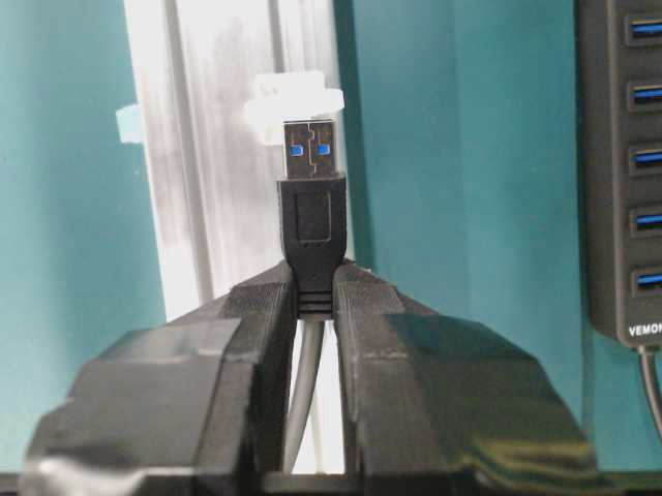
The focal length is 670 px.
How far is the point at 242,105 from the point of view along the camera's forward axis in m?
0.20

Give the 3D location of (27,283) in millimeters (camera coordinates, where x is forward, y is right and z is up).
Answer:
(229, -102, -9)

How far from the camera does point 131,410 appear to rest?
6.8 cm

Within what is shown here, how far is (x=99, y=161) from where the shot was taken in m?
0.23

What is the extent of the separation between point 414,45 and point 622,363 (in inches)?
5.69

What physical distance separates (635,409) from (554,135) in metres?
0.11

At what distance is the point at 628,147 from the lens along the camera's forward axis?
8.86 inches

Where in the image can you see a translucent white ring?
(292, 98)

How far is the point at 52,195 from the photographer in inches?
8.86

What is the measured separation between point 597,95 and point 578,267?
0.206 feet

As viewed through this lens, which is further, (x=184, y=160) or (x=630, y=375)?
(x=630, y=375)

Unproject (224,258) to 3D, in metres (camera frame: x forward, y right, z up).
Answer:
(0.209, -0.032, 0.000)

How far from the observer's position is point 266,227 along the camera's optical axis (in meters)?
0.21

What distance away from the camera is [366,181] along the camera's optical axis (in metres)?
0.24

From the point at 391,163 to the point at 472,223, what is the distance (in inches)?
1.46

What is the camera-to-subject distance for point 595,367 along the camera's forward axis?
0.849 ft
